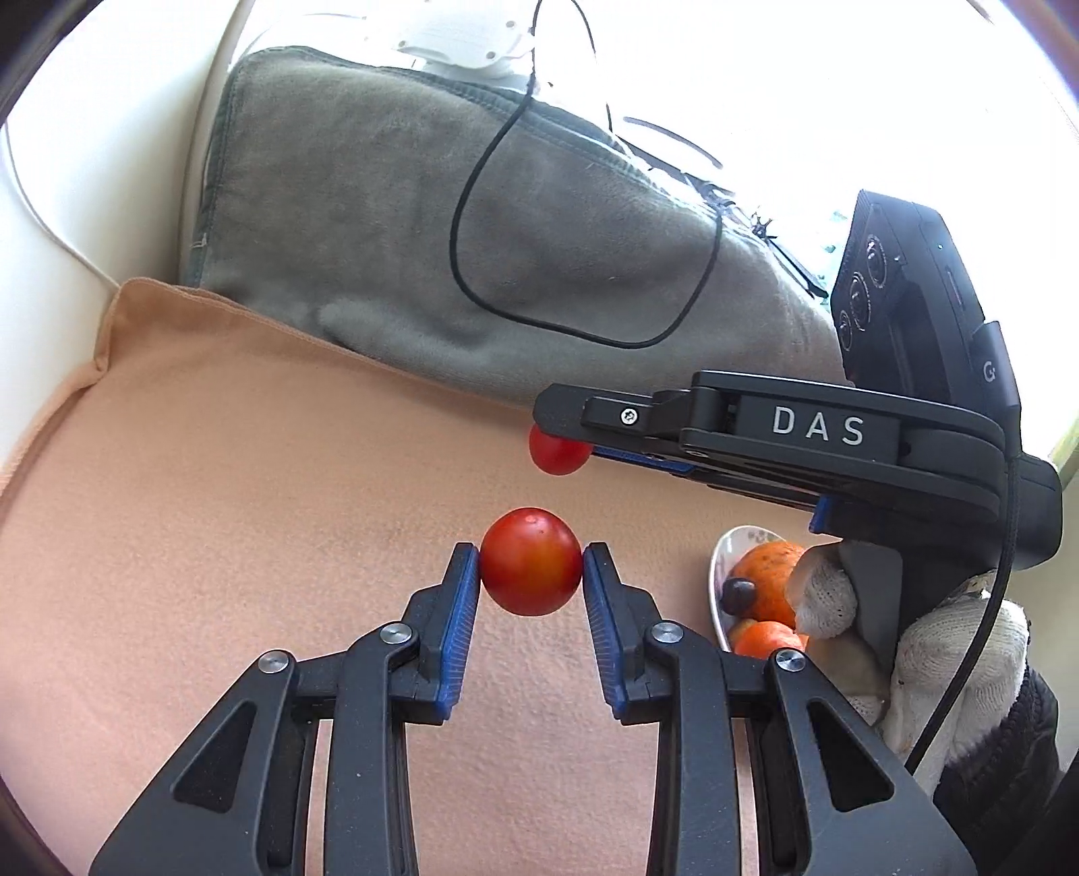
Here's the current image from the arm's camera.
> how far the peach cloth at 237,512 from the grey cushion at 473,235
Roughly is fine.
They're about 19 cm apart.
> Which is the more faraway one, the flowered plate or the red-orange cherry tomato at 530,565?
The flowered plate lies farther out.
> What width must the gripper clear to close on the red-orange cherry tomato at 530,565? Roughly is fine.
3 cm wide.
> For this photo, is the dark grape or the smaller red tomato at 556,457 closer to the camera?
Closer: the smaller red tomato
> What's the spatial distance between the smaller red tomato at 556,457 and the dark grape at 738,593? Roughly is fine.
16 cm or so.
